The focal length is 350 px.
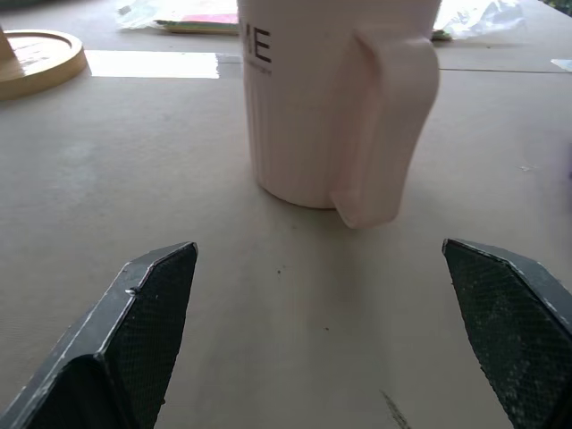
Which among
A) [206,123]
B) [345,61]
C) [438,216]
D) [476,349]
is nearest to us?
[476,349]

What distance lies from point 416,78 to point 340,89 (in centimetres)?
2.6

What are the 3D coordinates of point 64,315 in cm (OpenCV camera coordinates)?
(-7.9, 3.7, 12.7)

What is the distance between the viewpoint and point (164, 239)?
155mm

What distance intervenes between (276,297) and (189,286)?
4.6 cm

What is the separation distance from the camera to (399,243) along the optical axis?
0.150m

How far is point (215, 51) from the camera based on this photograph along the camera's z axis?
0.325m

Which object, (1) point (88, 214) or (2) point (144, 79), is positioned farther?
(2) point (144, 79)

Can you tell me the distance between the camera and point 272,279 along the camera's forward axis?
0.454ft

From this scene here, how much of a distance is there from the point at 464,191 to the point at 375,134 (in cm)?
8.4

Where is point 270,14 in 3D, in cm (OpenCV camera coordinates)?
(-0.4, -6.7, 11.8)

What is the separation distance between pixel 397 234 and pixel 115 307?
12.1cm

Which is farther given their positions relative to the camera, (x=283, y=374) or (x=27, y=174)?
(x=27, y=174)

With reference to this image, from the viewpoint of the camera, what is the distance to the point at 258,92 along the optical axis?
14.3 cm

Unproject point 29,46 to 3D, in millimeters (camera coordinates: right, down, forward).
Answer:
(-212, -141, 294)

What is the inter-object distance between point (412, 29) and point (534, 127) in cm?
16.1

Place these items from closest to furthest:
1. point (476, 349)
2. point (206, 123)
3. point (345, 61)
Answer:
1. point (476, 349)
2. point (345, 61)
3. point (206, 123)

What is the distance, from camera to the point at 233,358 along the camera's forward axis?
0.113 metres

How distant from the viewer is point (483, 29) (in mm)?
366

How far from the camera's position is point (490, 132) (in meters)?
0.220

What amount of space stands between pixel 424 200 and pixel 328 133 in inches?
2.56

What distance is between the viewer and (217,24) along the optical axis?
0.353 metres

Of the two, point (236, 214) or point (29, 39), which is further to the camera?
point (29, 39)
